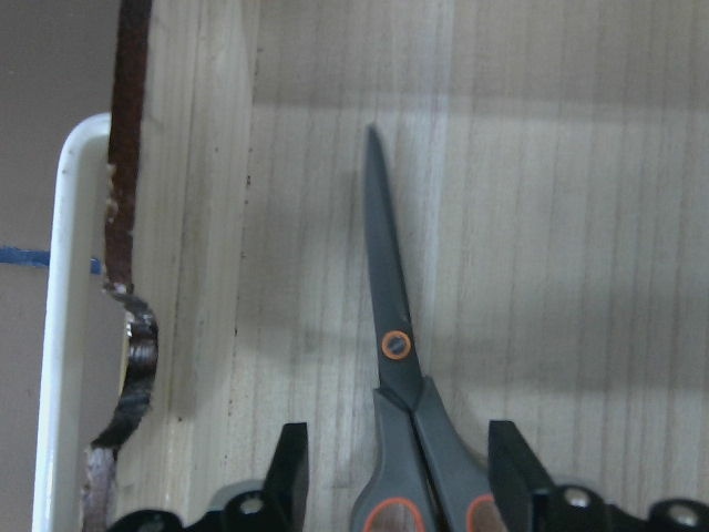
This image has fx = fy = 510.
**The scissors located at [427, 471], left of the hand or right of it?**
Easy: right.

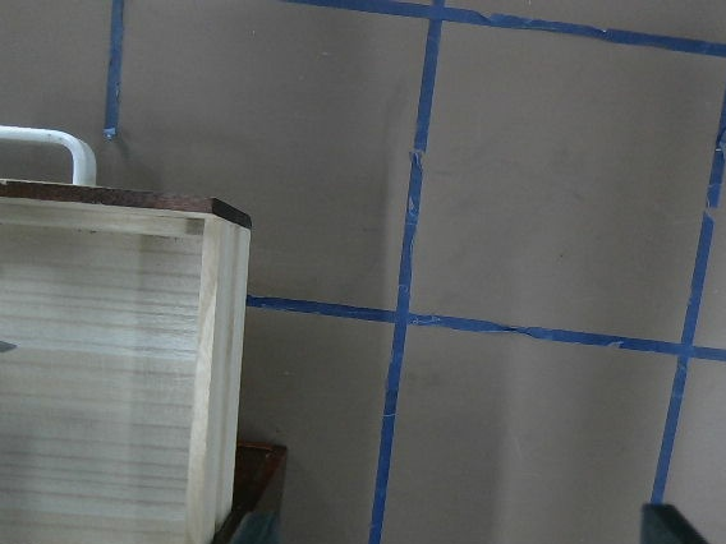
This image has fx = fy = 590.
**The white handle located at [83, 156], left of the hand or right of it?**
Easy: left.

